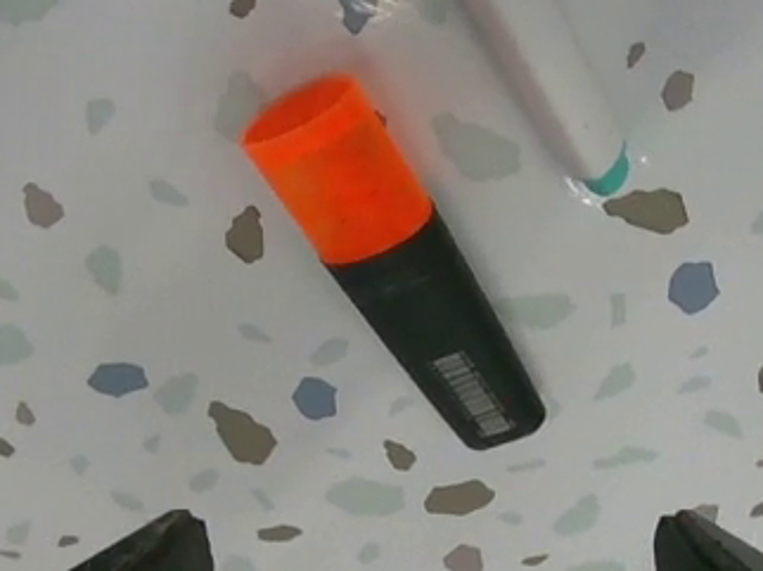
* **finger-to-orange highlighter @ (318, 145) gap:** 7.6 cm
